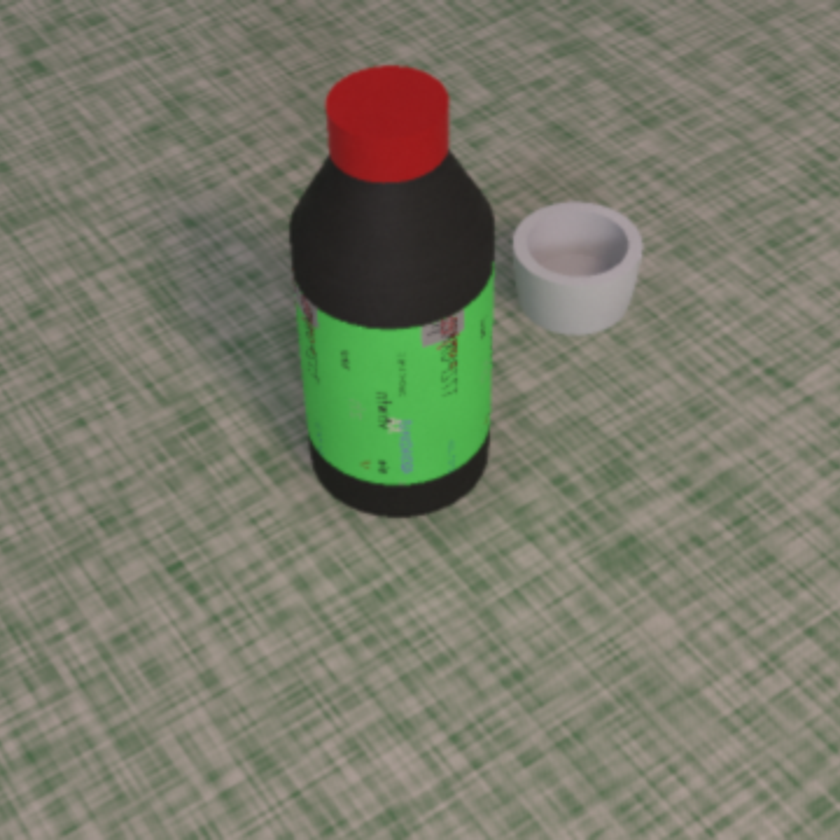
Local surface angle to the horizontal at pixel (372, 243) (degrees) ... 61 degrees
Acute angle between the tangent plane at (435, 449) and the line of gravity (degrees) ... 0 degrees
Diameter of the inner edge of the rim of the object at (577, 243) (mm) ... 32 mm
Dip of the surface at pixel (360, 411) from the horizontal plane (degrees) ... 90 degrees
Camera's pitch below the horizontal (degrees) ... 47 degrees
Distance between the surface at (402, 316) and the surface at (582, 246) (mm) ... 140 mm
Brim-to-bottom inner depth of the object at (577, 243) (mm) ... 17 mm
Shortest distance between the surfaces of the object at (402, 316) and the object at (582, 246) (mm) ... 40 mm
